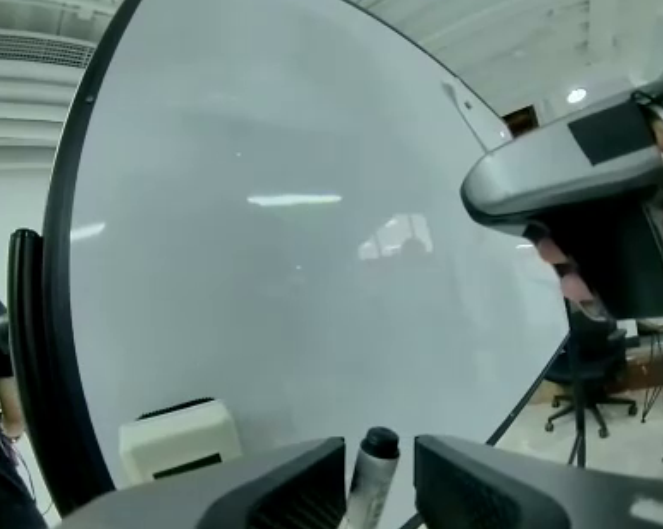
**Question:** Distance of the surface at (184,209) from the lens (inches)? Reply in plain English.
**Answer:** In camera coordinates, the surface at (184,209) has a depth of 7.1 inches.

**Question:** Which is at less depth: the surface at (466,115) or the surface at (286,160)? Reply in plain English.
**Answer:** Looking at the surface at (466,115) and the surface at (286,160), the camera sits closer to the surface at (286,160).

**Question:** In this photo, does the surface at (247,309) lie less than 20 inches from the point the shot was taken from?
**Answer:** yes

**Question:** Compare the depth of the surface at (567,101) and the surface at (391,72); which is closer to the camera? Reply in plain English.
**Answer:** Comparing how far the surface at (567,101) and the surface at (391,72) are from the camera, the nearer is the surface at (391,72).

